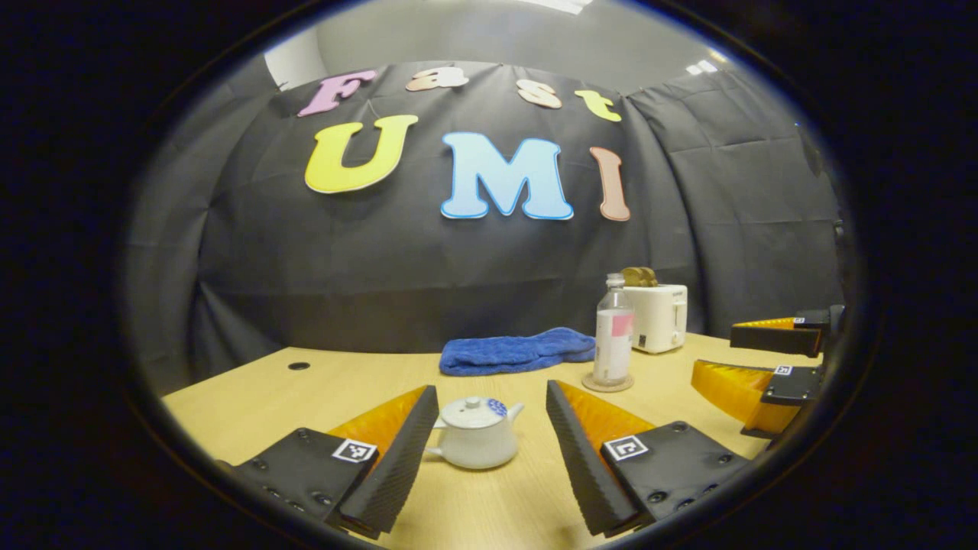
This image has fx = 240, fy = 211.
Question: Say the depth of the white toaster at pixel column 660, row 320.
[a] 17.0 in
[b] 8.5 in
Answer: a

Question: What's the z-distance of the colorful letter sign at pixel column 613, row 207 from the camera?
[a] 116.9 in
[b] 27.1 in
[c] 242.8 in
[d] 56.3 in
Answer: b

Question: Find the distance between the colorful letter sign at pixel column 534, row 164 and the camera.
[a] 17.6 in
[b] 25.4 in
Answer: b

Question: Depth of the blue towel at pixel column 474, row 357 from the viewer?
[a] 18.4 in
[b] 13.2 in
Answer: a

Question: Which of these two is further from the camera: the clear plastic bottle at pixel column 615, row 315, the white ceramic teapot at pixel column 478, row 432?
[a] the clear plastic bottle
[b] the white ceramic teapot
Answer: a

